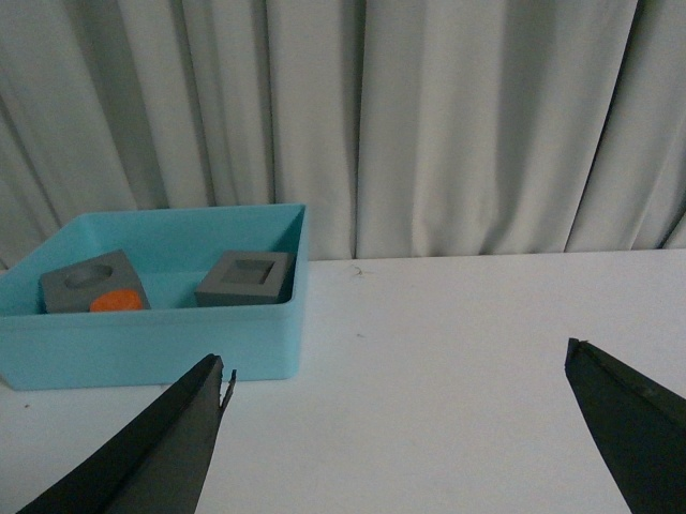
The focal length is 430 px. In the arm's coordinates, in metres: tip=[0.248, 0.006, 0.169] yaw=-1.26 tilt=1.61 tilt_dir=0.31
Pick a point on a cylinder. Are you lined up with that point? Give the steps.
Cylinder: at (116, 302)
Spot straight below the gripper: below the image
Error right in the image ~ -0.250 m
Error up in the image ~ 0.292 m
Image right, in the arm's axes = (cos(yaw), sin(yaw)) = (cos(-1.26), sin(-1.26)) = (0.306, -0.952)
Image up, in the arm's axes = (-sin(yaw), cos(yaw)) = (0.952, 0.306)
Move = error right * image right + error up * image up = -0.250 * (0.306, -0.952) + 0.292 * (0.952, 0.306) = (0.201, 0.327) m
Goal = tip + move = (0.248, 0.006) + (0.201, 0.327) = (0.449, 0.333) m
Distance to move = sqrt(0.201**2 + 0.327**2) = 0.384 m
Lined up (within 0.02 m)? 0.384 >= 0.02, so no
